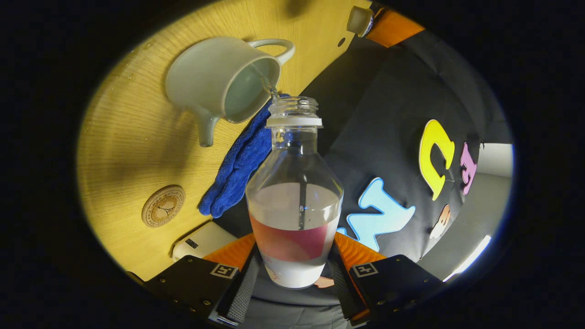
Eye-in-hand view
Relative to the camera, is pixel (188, 236) nearer than the teapot @ (224, 80)? True or false? -> False.
Compared with pixel (398, 222), is pixel (356, 246) closer to the camera? True or false? -> True.
what is distance of pixel (291, 236) to the camera
Give it in metres. Tell me briefly. -> Depth: 0.078 m.
Is it the case that pixel (353, 101) lies farther from the camera than pixel (193, 132)? True or false? -> True.
What's the range from the camera to pixel (383, 233) in metres? Tell me briefly. -> Estimated at 0.424 m.
how far is it pixel (188, 236) to the teapot @ (224, 80)
Give it in metres. Tell me briefly. -> Looks like 0.377 m.
